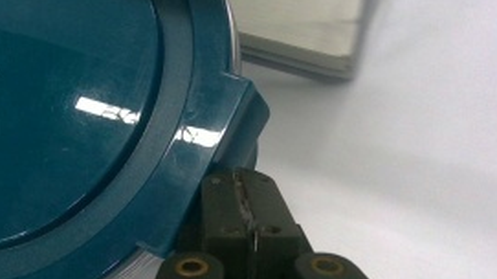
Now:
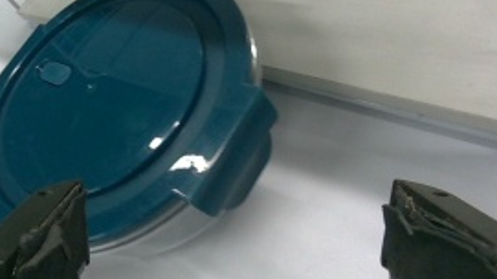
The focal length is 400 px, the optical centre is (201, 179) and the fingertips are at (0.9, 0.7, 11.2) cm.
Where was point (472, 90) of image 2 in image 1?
[274, 16]
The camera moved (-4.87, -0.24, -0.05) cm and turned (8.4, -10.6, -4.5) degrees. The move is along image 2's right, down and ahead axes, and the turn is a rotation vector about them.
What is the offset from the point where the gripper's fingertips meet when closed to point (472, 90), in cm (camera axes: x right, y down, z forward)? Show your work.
Match in image 1: (274, 16)
Lens distortion: small
Corrected for the turn = (274, 16) rotated by (-8.4, 10.6, 4.5) degrees = (359, 83)
Parallax in x = 359 - 472 = -113 px
Pixels from centre = 359 - 201 = 158 px
Depth = (focal length * move right - pixels from centre * move ahead) / parallax = (400 * (-4.87) - 158 * (-0.05)) / (-113) = (-1948 - (-7.9)) / (-113) = -1940.1 / (-113) = 17.2 cm
Right of the camera = (x - centre x) * depth / focal length = (472 - 201) * 17.2 / 400 = 11.7 cm
Down from the camera = (y - centre y) * depth / focal length = (90 - 179) * 17.2 / 400 = -3.8 cm
From the fingertips = (right, down, depth) - fingertips = (11.7, -3.8, 17.2) - (0.9, 0.7, 11.2) = (10.8, -4.5, 6.0) cm
Between the fingers? no
